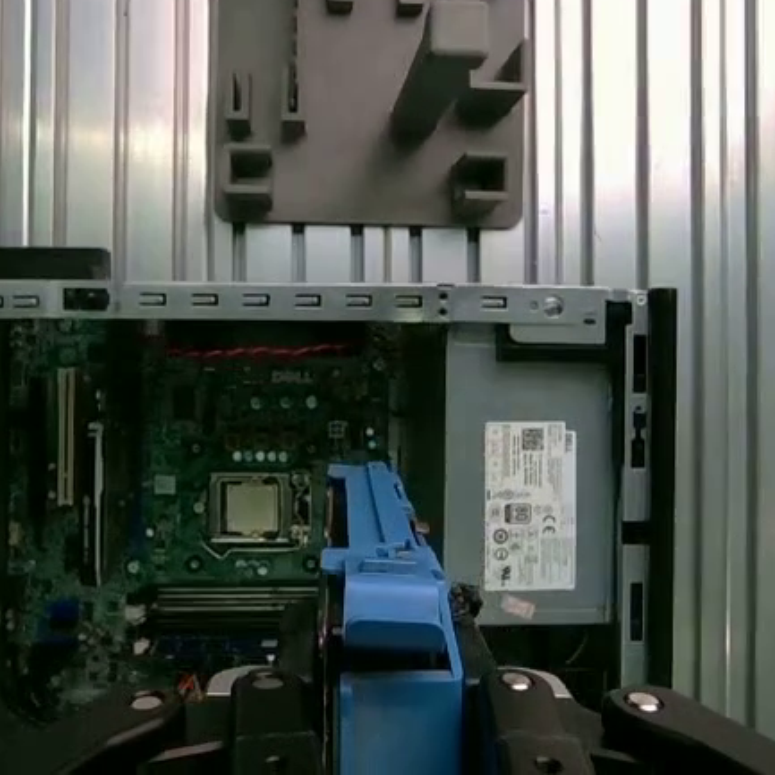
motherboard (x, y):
[213, 473]
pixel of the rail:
[382, 570]
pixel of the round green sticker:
no round green sticker visible
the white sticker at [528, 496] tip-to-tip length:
0.078 meters
